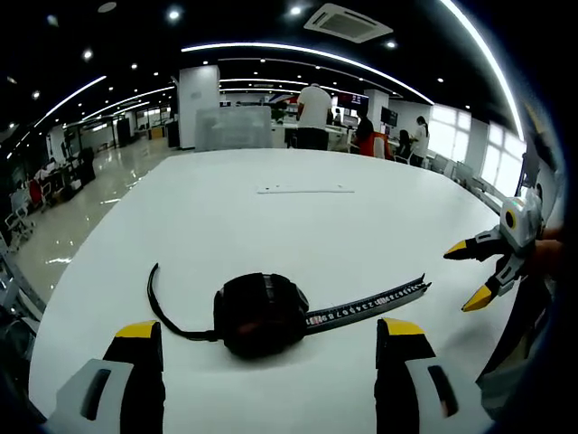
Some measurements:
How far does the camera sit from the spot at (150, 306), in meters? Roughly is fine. 0.20 meters
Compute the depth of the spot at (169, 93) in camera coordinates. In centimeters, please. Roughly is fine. 430 centimeters
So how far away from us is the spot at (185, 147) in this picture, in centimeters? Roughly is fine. 489 centimeters
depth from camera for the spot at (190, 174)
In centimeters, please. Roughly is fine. 61 centimeters
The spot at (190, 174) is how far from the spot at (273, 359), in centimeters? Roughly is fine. 63 centimeters
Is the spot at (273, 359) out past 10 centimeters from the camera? yes
